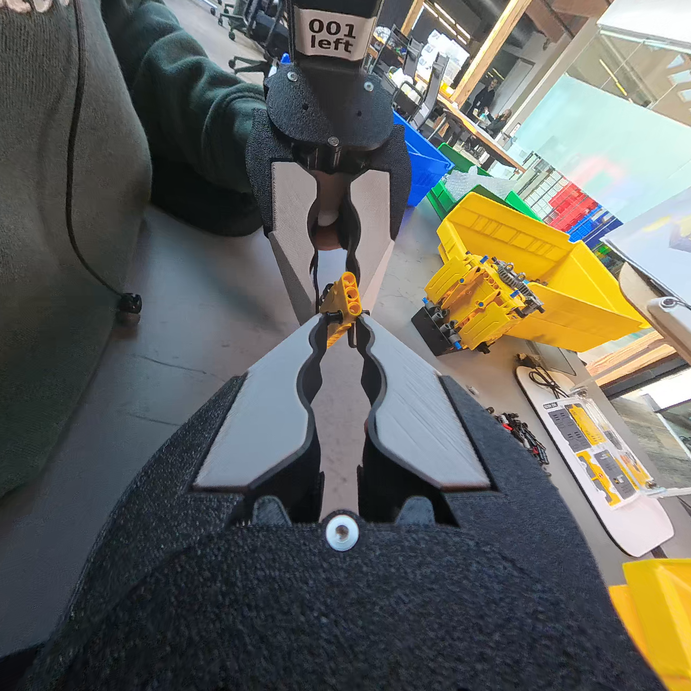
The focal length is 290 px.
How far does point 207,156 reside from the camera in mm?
244

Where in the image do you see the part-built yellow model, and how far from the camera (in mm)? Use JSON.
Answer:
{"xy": [482, 310], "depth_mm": 292}

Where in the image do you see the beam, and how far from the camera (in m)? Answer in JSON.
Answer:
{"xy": [348, 295], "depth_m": 0.148}

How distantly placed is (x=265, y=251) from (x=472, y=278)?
0.712 ft

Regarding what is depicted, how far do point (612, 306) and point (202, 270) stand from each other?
627mm

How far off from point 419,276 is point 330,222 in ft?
0.849

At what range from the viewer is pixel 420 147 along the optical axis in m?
0.596

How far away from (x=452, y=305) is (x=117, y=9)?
379 millimetres

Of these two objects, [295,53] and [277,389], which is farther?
[295,53]

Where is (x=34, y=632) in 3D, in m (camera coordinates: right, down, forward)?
(-0.114, 0.105, 0.106)

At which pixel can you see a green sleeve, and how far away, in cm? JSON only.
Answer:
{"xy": [187, 93], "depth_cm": 23.2}

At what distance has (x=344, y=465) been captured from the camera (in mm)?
203

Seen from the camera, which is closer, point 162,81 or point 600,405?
point 162,81

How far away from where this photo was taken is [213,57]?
2.562 meters

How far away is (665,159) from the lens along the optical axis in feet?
10.900

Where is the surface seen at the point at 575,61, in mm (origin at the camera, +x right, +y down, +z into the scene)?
(3588, -4435, 4520)

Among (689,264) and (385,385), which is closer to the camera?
(385,385)

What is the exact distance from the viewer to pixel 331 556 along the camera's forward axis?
1.93 inches

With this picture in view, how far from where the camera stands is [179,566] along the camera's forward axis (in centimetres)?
4.7

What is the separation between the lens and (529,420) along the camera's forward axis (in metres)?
0.354
